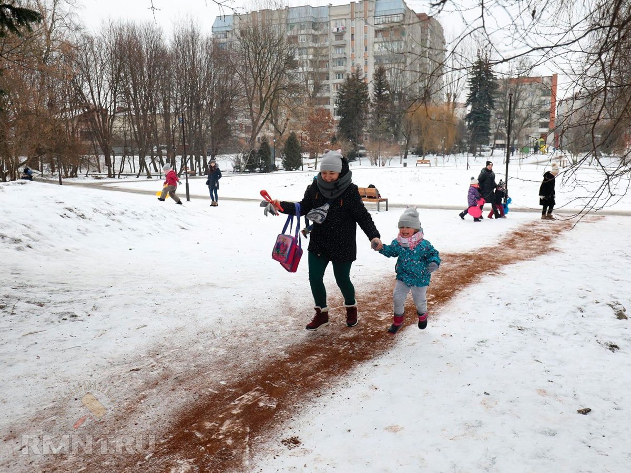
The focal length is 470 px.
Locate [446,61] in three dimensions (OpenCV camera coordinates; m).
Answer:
(1.15, -1.54, 4.13)

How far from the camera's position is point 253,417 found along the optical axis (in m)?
3.39

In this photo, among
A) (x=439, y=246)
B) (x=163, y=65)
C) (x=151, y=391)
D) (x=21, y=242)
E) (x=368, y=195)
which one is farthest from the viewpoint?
(x=163, y=65)

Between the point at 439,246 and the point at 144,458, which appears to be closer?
the point at 144,458

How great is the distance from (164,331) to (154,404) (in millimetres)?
1548

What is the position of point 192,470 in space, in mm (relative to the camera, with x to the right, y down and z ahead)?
(-739, 1405, 2816)

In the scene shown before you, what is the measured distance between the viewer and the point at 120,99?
130 ft

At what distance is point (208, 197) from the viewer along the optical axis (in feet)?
70.9

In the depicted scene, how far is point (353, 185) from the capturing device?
16.0 ft

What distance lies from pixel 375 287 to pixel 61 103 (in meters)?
31.2

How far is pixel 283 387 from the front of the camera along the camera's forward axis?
384cm

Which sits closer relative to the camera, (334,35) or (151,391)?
(151,391)

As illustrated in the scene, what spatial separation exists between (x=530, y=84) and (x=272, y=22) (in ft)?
132

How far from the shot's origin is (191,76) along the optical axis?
37531mm

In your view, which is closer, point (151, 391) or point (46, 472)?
point (46, 472)

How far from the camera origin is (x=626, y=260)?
26.0 ft

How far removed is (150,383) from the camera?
12.9 feet

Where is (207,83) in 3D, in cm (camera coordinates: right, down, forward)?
(-882, -1247, 3834)

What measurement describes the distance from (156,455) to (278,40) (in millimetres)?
41548

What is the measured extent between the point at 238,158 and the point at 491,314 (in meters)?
38.3

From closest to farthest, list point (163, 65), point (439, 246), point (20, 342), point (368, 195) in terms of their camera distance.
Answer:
point (20, 342) < point (439, 246) < point (368, 195) < point (163, 65)

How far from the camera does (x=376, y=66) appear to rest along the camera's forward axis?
72.3 m

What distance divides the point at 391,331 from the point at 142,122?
42260 mm
